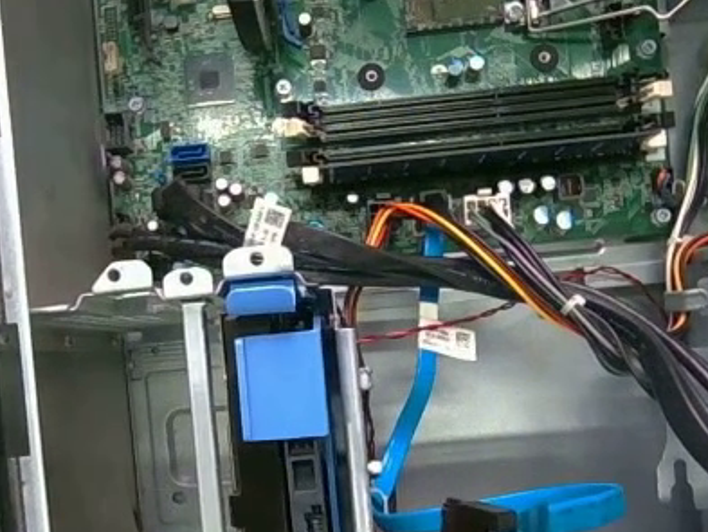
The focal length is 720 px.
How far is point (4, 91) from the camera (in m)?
0.17
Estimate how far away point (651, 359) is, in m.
0.24
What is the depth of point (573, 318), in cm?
25.2
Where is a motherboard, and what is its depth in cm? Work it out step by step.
Position in the image: (328, 69)
Edge pixels: (103, 82), (665, 82)
Size in pixels = 665 − 103 = 562 px
True size ≈ 23.9 cm
Distance from the camera = focal length × true size / size in pixels = 720 × 23.9 / 562 = 30.6 cm
